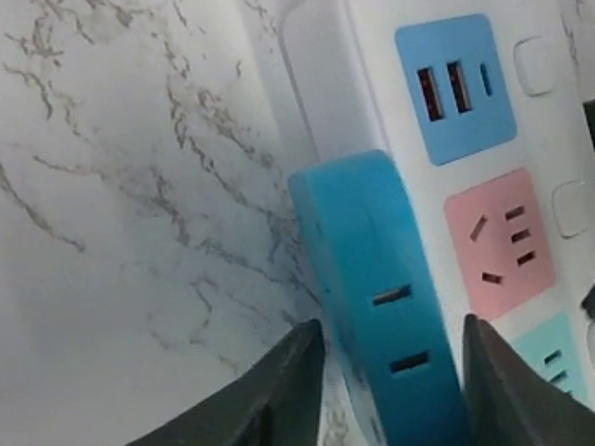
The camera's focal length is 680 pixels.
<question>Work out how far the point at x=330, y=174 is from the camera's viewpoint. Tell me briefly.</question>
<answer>Somewhere near 12.5 centimeters.</answer>
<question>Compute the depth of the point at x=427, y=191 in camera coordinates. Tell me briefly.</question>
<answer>Maybe 16.1 centimeters.</answer>
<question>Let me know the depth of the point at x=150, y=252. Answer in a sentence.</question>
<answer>It's about 15.8 centimeters away.</answer>
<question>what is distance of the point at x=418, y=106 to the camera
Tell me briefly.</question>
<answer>Roughly 16.1 centimeters.</answer>
